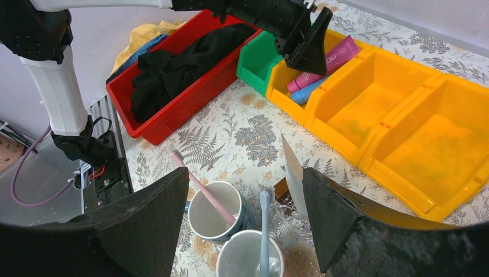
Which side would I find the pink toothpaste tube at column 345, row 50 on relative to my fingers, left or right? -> right
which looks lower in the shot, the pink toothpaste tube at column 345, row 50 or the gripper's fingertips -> the gripper's fingertips
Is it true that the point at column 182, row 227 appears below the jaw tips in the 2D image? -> yes
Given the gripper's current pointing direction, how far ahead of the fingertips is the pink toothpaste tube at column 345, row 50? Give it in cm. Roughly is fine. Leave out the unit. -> 34
